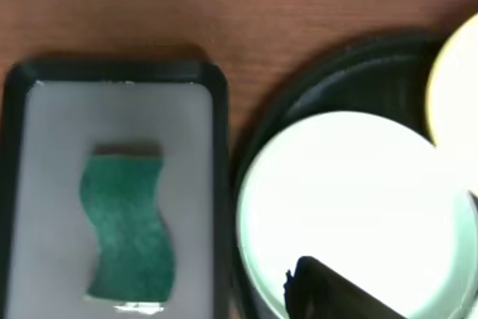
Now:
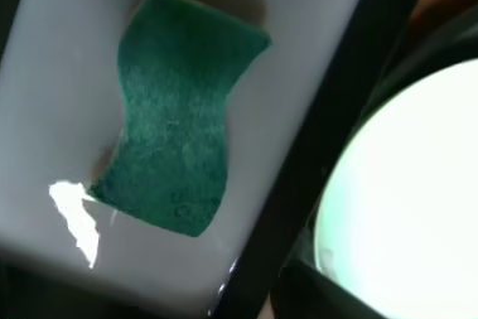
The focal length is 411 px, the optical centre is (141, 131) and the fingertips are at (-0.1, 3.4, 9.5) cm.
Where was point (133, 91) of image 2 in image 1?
[95, 219]
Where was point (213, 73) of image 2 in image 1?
[138, 191]
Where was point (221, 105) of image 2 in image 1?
[151, 208]
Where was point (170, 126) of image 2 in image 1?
[123, 232]
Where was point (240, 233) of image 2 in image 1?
[206, 298]
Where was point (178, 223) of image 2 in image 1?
[149, 294]
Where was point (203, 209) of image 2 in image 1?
[164, 281]
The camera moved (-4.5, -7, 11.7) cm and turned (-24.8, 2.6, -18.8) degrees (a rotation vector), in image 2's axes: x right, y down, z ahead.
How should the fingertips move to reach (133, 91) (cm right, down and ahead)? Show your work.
In image 1: (95, 219)
Lens distortion: small
Corrected for the turn = (95, 219) rotated by (24.8, -2.6, 18.8) degrees = (79, 18)
Shift in y = 18 − 91 = -73 px
Pixels from centre = 18 − 131 = -113 px
Depth = (focal length × move down − pixels from centre × move ahead) ÷ shift = (411 × (-7) − (-113) × 11.7) ÷ (-73) = (-2877 − (-1322.1)) ÷ (-73) = -1554.9 ÷ (-73) = 21.3 cm
Right of the camera = (x − centre x) × depth ÷ focal length = (133 − 141) × 21.3 ÷ 411 = -0.4 cm
Down from the camera = (y − centre y) × depth ÷ focal length = (91 − 131) × 21.3 ÷ 411 = -2.1 cm
From the fingertips = (right, down, depth) − fingertips = (-0.4, -2.1, 21.3) − (-0.1, 3.4, 9.5) = (-0.3, -5.5, 11.8) cm
Would closing now pinch that exact spot? no
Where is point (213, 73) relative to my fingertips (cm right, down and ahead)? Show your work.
In image 1: (138, 191)
Lens distortion: small
Corrected for the turn = (138, 191) rotated by (24.8, -2.6, 18.8) degrees = (129, 5)
Shift in x = 129 − 213 = -84 px
Pixels from centre = 129 − 141 = -12 px
Depth = (focal length × move right − pixels from centre × move ahead) ÷ shift = (411 × (-4.5) − (-12) × 11.7) ÷ (-84) = (-1849.5 − (-140.4)) ÷ (-84) = -1709.1 ÷ (-84) = 20.3 cm
Right of the camera = (x − centre x) × depth ÷ focal length = (213 − 141) × 20.3 ÷ 411 = 3.6 cm
Down from the camera = (y − centre y) × depth ÷ focal length = (73 − 131) × 20.3 ÷ 411 = -2.9 cm
From the fingertips = (right, down, depth) − fingertips = (3.6, -2.9, 20.3) − (-0.1, 3.4, 9.5) = (3.7, -6.3, 10.8) cm
Would closing now pinch that exact spot? no
